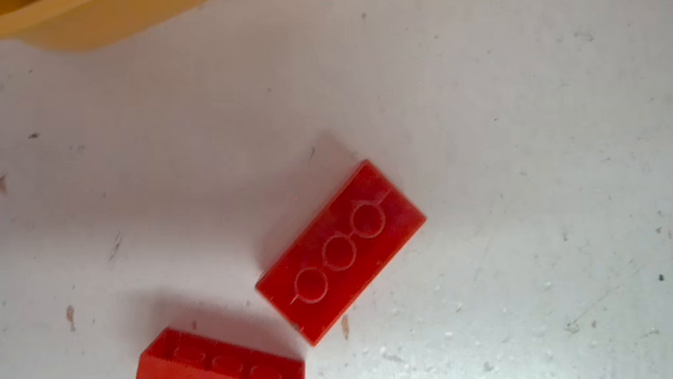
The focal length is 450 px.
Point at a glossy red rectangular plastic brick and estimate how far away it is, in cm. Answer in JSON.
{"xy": [366, 222], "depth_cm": 17.3}
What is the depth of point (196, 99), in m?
0.198
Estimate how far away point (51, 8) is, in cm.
13.3
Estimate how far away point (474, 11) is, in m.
0.191
